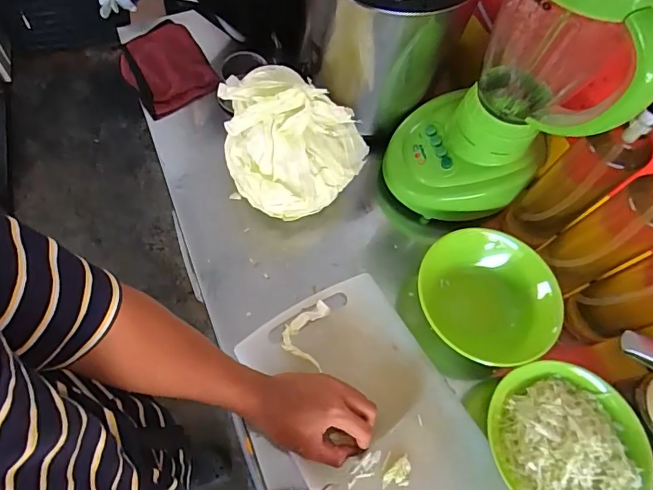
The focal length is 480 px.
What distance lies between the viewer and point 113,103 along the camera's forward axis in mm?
1516

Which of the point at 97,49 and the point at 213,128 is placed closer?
the point at 213,128

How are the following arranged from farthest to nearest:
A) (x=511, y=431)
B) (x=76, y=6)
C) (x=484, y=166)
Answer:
1. (x=76, y=6)
2. (x=484, y=166)
3. (x=511, y=431)

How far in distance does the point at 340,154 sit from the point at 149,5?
0.620 metres

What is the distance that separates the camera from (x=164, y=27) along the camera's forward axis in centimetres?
76.9

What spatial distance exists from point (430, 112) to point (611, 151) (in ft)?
0.779

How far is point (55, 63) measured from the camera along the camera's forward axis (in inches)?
61.74

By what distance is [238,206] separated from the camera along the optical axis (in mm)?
684

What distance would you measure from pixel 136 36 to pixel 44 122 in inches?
40.22

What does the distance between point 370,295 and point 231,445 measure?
829 mm

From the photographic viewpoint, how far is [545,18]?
450mm

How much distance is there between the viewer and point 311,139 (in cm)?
60.2

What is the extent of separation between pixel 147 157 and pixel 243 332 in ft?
3.771

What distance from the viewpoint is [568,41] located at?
467mm

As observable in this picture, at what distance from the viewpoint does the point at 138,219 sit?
1441 millimetres

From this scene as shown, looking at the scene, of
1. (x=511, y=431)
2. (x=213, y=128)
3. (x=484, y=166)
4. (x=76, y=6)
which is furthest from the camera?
(x=76, y=6)

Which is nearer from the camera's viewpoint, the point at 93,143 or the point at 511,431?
the point at 511,431

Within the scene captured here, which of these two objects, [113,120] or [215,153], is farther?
[113,120]

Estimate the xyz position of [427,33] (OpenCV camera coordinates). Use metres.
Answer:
(0.123, -0.266, 0.610)

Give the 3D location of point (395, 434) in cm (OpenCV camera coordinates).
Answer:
(7.7, 22.2, 58.1)

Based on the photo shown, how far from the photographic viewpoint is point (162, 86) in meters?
0.724

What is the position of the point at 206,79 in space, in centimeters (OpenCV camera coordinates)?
(-19.4, -26.5, 73.8)

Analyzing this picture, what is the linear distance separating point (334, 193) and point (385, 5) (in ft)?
0.754
